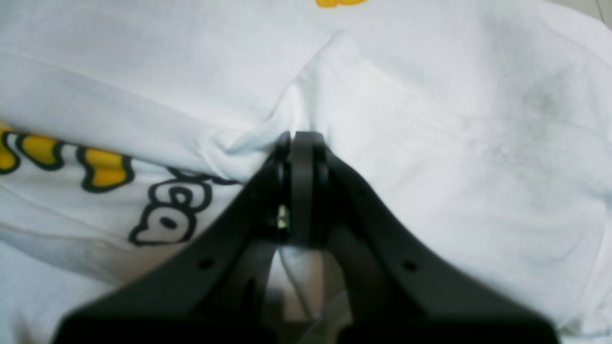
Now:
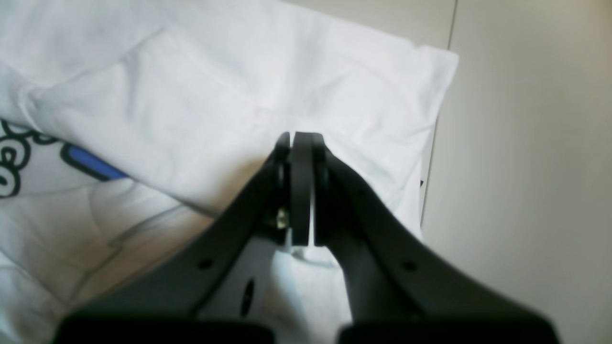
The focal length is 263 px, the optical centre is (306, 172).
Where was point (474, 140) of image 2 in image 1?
out of view
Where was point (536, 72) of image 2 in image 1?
out of view
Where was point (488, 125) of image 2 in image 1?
out of view
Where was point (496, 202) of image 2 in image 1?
out of view
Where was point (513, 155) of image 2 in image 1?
out of view
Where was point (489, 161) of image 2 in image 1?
out of view
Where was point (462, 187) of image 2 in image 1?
out of view
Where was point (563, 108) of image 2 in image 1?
out of view
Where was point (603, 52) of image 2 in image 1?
out of view
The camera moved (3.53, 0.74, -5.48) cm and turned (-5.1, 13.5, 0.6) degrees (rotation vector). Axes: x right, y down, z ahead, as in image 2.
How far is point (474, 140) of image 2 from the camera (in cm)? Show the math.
In image 1: out of view, so can't triangulate
Depth ≈ 19.5 cm
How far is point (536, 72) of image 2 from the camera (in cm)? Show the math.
In image 1: out of view, so can't triangulate
Depth ≈ 22.4 cm
